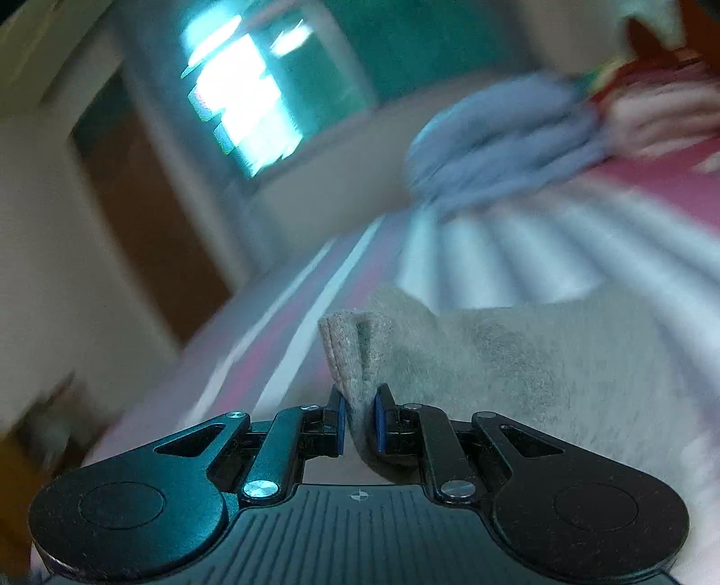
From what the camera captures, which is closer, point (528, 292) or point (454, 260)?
point (528, 292)

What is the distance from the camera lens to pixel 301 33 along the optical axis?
134.4 cm

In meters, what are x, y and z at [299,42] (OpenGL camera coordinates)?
(-0.343, 1.456, -1.375)

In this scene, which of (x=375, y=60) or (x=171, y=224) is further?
(x=171, y=224)

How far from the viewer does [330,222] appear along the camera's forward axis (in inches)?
67.58

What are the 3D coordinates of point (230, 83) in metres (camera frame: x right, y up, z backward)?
(-0.771, 1.324, -1.512)

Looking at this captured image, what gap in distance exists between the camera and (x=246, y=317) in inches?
34.29

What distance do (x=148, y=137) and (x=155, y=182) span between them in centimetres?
31.8

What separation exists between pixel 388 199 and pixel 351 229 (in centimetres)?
24.9

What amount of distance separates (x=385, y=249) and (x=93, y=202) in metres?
2.438

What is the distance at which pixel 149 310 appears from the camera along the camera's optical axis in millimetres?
2183

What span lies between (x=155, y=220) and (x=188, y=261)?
37.3cm

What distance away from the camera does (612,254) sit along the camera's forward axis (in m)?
0.309

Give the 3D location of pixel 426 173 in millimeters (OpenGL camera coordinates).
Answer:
(157, 340, -776)

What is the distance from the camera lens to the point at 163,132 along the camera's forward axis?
157.6 centimetres

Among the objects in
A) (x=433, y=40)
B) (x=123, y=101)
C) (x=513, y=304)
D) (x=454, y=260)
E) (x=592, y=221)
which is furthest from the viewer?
(x=123, y=101)

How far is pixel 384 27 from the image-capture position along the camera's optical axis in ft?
4.236

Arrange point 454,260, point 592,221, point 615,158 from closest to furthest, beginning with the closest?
1. point 592,221
2. point 454,260
3. point 615,158

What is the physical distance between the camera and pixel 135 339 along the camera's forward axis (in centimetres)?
204.0

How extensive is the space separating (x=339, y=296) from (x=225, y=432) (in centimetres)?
55.9

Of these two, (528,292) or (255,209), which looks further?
(255,209)

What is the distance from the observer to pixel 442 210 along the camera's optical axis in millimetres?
789

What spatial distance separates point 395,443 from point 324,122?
1.831 meters
